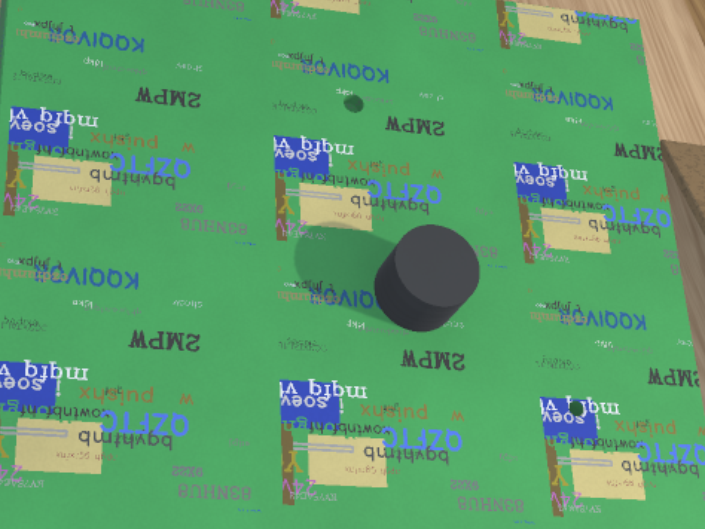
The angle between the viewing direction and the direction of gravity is 30°.
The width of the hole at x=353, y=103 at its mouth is 0.6 cm.
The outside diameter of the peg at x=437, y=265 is 2.4 cm.
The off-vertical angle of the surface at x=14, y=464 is 90°.
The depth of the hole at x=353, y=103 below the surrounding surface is 0.5 cm.
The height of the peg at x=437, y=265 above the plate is 1.8 cm.
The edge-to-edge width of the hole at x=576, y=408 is 0.4 cm.
